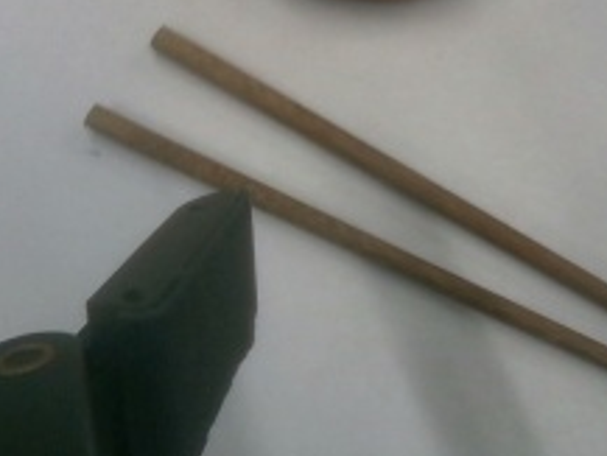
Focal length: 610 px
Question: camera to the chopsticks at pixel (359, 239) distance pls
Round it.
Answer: 16 cm

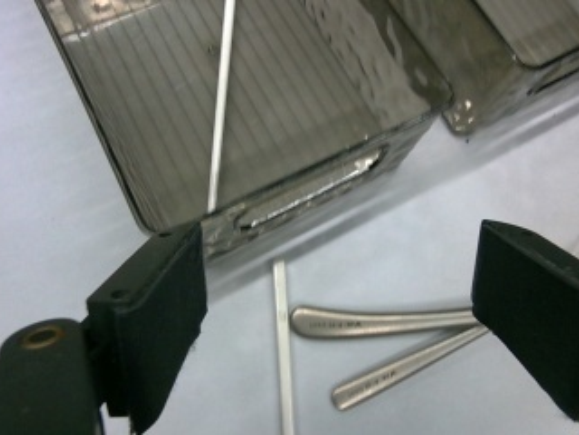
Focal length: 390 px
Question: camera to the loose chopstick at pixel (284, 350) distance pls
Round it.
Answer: 22 cm

